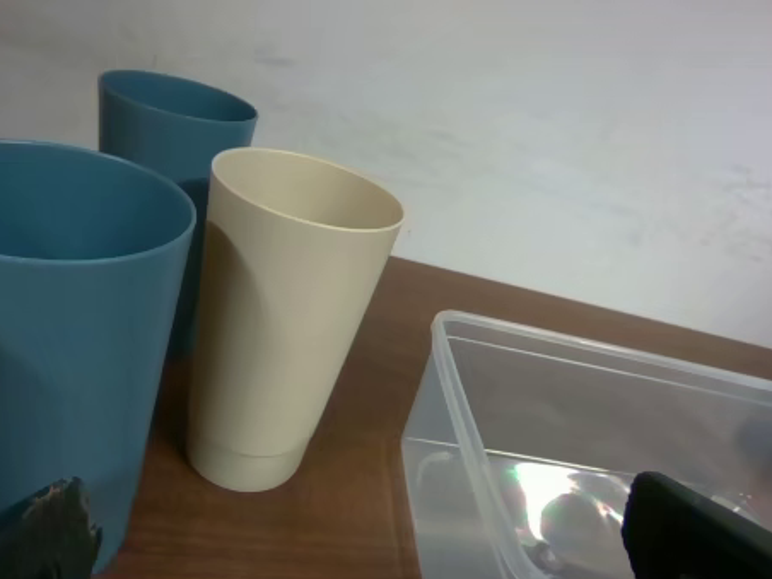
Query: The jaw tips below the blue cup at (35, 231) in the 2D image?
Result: yes
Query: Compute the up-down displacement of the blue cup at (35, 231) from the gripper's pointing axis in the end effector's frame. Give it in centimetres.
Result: 0.6 up
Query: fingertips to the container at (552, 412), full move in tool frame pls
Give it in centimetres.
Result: 12.6 to the right, then 15.5 down, then 23.5 forward
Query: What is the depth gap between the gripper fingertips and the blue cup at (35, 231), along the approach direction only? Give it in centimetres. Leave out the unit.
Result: 13.2
